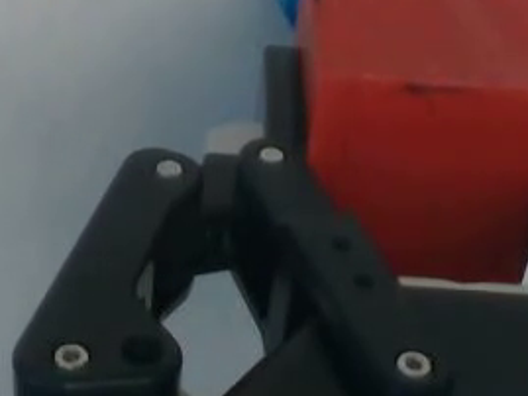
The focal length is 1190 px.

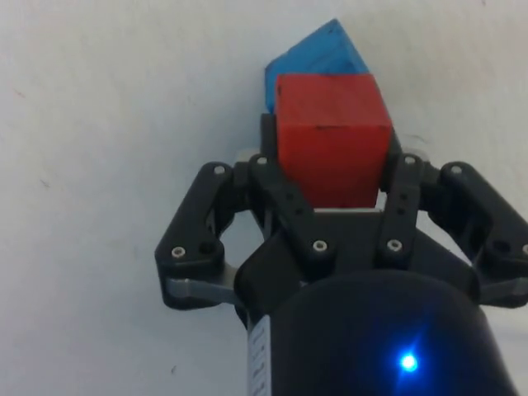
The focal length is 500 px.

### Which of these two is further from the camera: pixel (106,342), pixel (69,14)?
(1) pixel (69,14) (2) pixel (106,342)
2

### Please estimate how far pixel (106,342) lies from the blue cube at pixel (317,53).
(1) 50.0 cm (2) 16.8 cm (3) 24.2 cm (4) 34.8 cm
4

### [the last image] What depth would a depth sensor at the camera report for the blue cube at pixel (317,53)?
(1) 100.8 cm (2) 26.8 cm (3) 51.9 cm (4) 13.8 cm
2

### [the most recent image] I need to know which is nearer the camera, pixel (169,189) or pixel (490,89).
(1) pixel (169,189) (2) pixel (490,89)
2

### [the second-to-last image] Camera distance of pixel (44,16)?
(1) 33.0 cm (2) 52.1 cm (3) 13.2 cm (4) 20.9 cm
1

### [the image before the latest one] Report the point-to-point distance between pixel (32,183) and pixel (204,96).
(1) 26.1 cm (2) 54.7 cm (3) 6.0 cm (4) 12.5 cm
3

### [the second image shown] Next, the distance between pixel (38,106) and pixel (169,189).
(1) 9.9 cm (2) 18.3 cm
1

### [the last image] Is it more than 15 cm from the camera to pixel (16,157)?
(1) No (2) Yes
2

